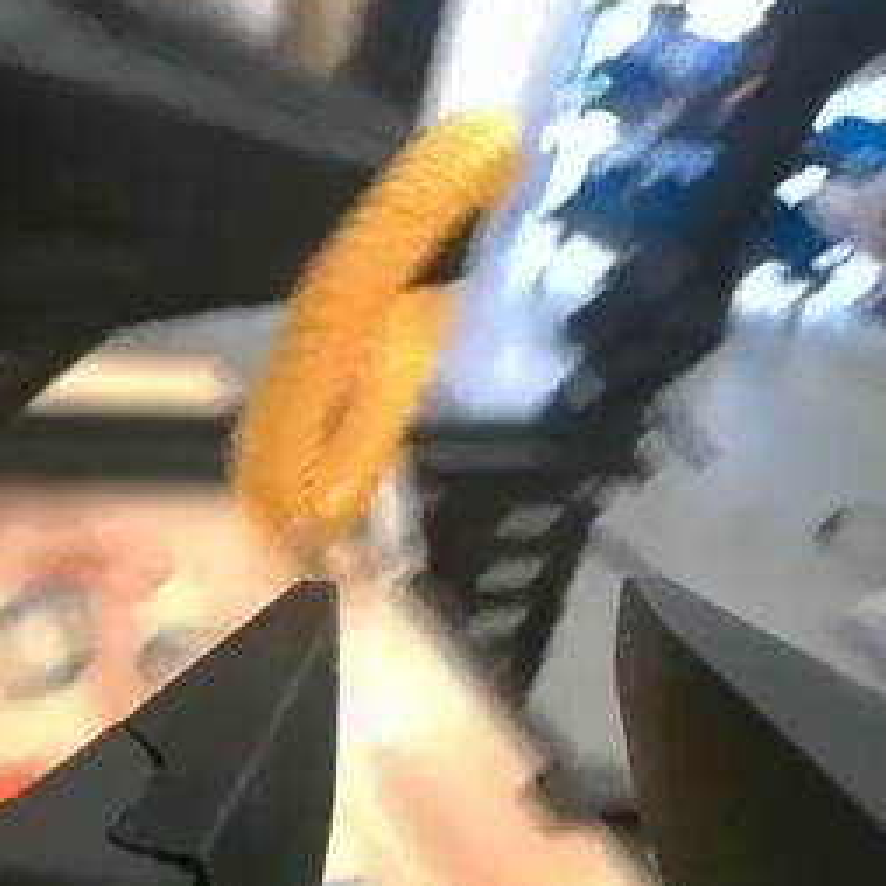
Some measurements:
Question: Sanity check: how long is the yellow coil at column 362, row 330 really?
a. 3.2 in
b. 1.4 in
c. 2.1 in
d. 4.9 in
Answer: c. 2.1 in

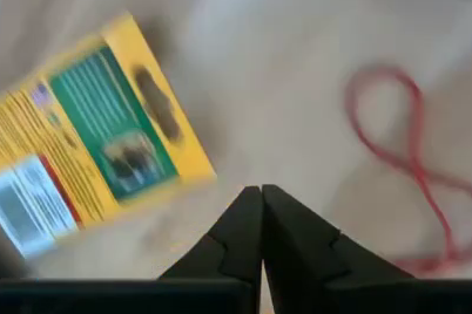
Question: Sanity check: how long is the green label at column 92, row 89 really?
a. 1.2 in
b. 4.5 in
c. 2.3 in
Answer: c. 2.3 in

